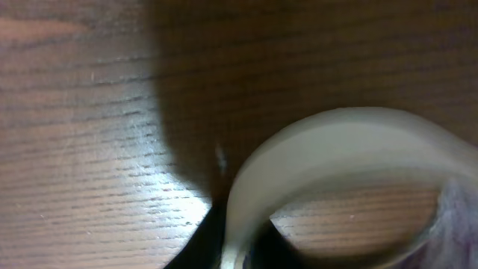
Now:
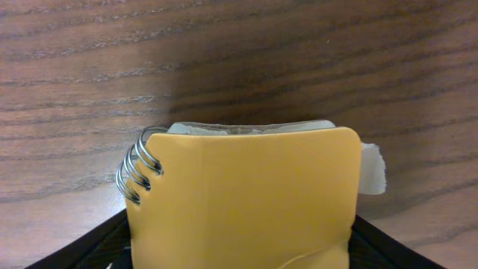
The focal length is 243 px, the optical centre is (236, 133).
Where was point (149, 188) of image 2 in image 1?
out of view
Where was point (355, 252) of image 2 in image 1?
on the gripper
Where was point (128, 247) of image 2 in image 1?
on the gripper
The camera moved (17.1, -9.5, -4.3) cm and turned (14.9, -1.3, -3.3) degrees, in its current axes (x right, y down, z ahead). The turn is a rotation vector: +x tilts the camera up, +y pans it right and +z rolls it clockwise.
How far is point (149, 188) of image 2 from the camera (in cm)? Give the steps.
Match in image 1: out of view, so can't triangulate
Depth by eye ≈ 7.4 cm
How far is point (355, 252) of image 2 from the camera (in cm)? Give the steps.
Match in image 1: it moves with the camera, so can't triangulate
Depth by eye ≈ 7.2 cm
